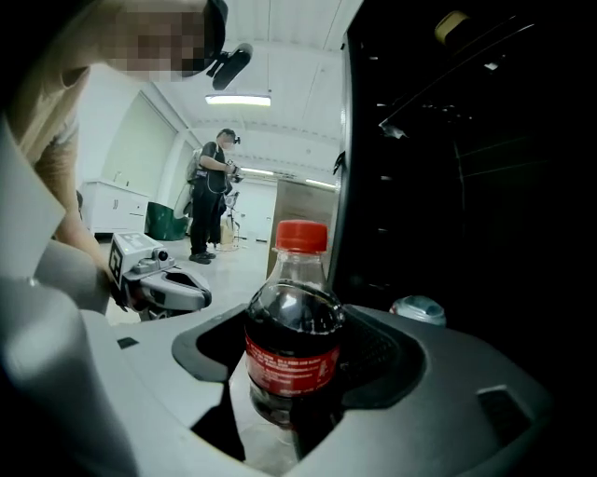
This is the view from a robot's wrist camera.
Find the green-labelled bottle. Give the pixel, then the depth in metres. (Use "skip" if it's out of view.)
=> skip
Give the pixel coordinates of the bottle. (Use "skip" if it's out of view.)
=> 291,359
